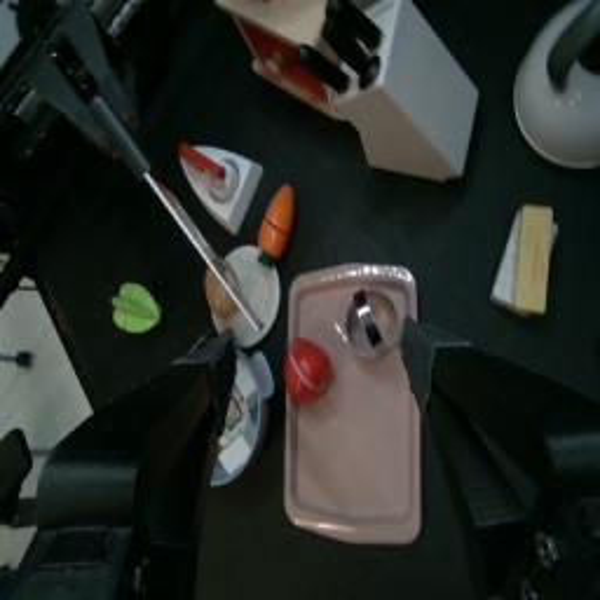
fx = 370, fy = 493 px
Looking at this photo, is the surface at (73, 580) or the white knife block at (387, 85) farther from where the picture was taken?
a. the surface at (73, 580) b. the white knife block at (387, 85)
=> b.
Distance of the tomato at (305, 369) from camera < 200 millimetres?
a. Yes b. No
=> b.
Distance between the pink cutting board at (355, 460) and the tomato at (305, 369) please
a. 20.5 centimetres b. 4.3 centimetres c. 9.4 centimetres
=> c.
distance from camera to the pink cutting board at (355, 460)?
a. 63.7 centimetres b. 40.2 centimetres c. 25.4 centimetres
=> b.
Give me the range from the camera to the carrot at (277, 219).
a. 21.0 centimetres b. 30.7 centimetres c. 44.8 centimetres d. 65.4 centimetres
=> c.
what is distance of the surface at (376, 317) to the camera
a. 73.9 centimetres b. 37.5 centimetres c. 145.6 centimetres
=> b.
